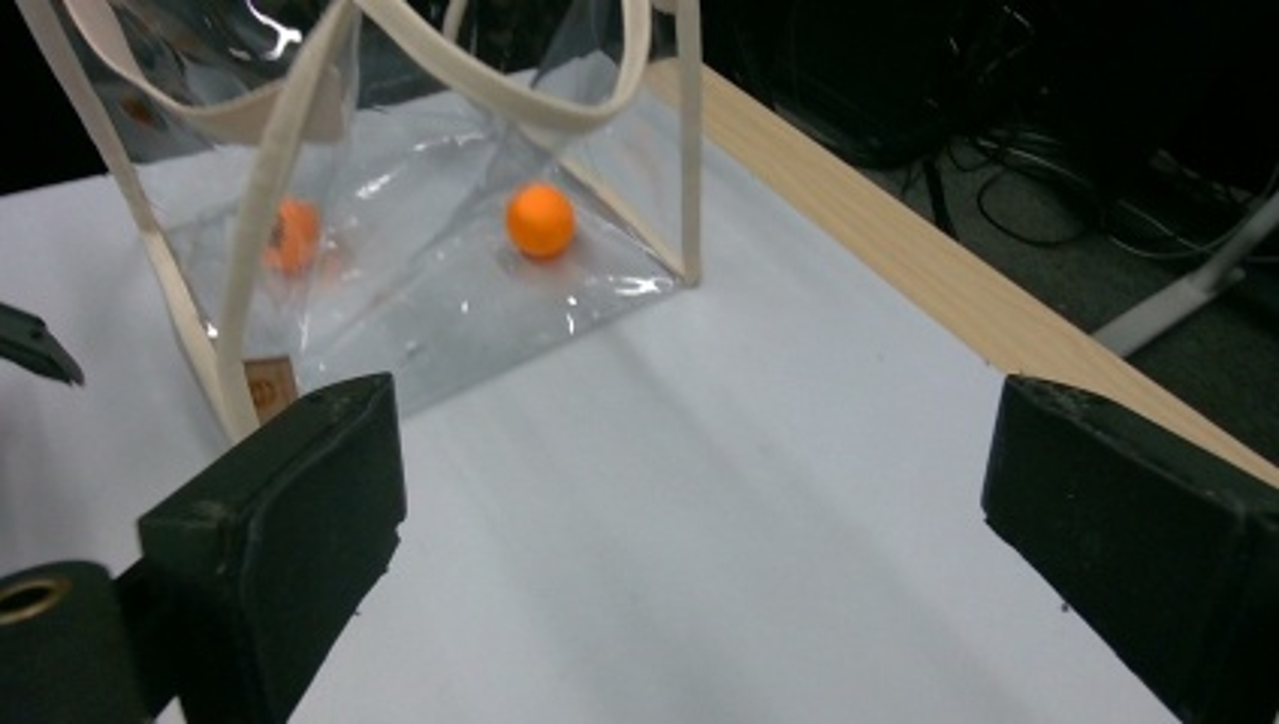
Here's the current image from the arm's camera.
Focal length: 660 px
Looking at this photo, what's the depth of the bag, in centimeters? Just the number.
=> 41.7
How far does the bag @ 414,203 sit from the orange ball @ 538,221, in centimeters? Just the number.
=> 10.2
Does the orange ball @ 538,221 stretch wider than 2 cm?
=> Yes.
